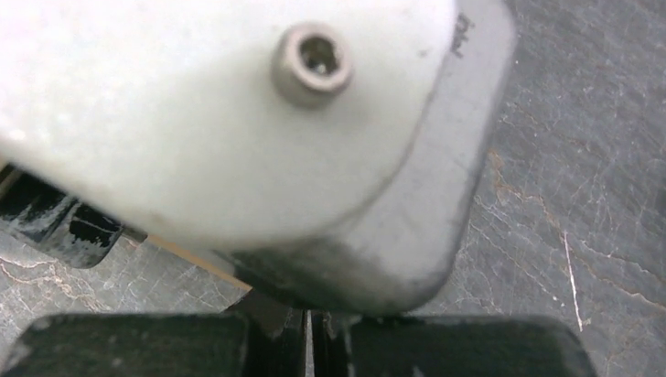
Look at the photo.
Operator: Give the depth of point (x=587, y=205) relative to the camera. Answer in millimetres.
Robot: Maybe 306 millimetres.
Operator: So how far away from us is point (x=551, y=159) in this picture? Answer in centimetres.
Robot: Approximately 30.9 centimetres.
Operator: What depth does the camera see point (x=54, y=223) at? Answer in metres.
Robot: Point (x=54, y=223) sits about 0.065 metres away.
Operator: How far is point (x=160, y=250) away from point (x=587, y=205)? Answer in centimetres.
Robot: Best guess: 30.4 centimetres.
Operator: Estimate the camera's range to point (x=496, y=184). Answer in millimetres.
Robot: Close to 290 millimetres.
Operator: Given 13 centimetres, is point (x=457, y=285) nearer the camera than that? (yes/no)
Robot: no
